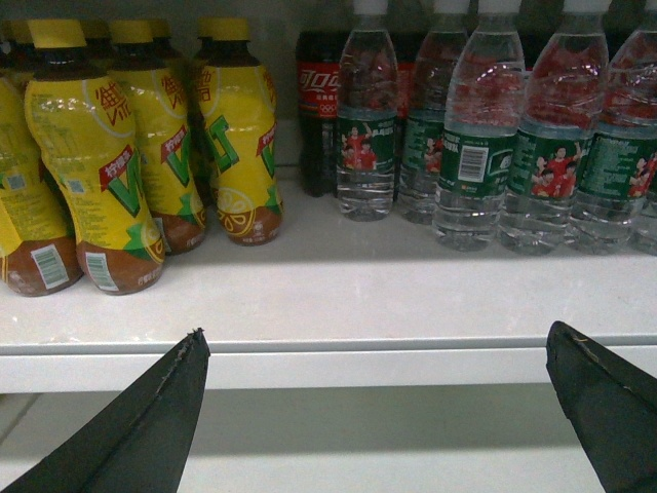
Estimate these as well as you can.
[request] how far point (41, 48) from point (324, 326)
Measure in cm.
[reply] 26.6 centimetres
[request] Depth-wise, which is further back, point (463, 207) or point (158, 388)?
[reply] point (463, 207)
[request] Camera distance of point (41, 48) (cm)?
[reply] 26.6 centimetres
[request] Quick sanity check: point (324, 326) more than 60 centimetres out from the camera?
[reply] no
[request] At what distance from the camera does point (14, 195) appear (cm)?
[reply] 30.2 centimetres
[request] Which has the larger distance to the camera, point (503, 473) or point (85, 313)?
[reply] point (503, 473)
